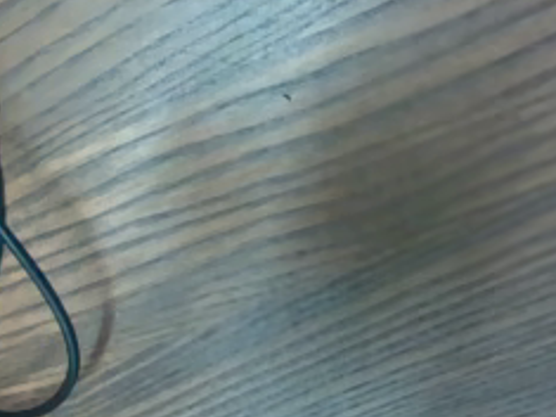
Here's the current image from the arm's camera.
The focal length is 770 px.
does the camera sit more than 0.2 m from the surface at (299, 221)
Return JSON.
=> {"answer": true}
Depth of the surface at (486, 5) from the viewer? Measure in metres. Return JSON.
=> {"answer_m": 0.234}
distance from camera to the surface at (164, 408)? Measure in metres. Return JSON.
=> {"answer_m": 0.263}
Estimate the true distance between the surface at (249, 358) and the surface at (365, 368). Measure in metres. Return JSON.
=> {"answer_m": 0.037}
